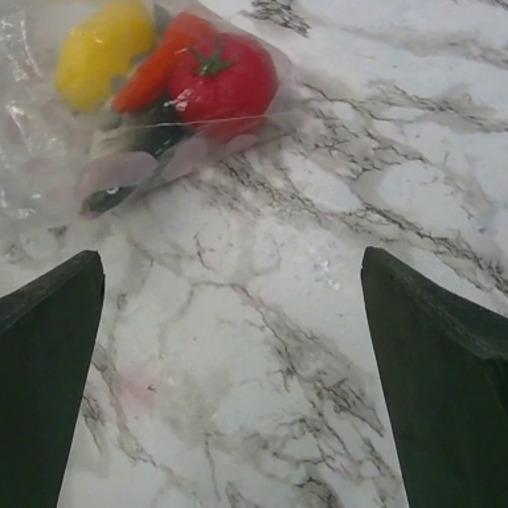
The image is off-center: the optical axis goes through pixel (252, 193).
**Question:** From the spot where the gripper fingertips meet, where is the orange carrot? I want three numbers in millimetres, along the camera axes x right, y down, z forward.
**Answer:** (-36, -129, 195)

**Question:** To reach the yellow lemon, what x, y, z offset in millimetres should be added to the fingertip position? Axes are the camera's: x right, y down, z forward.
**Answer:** (-91, -110, 181)

